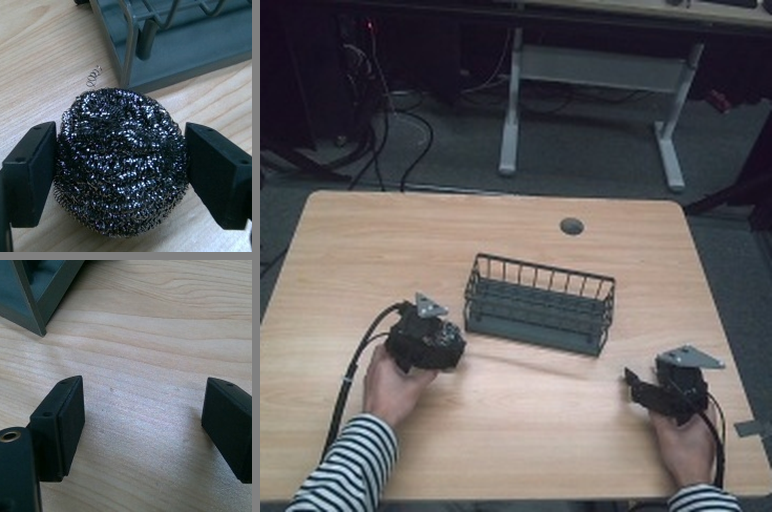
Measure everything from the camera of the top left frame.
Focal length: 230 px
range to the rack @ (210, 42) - 6.0 in
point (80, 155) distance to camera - 3.0 in
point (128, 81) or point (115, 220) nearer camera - Point (115, 220)
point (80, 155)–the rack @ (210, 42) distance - 4.7 in
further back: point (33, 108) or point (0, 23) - Point (0, 23)
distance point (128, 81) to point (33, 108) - 2.4 in
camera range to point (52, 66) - 5.8 in
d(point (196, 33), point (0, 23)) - 5.4 in
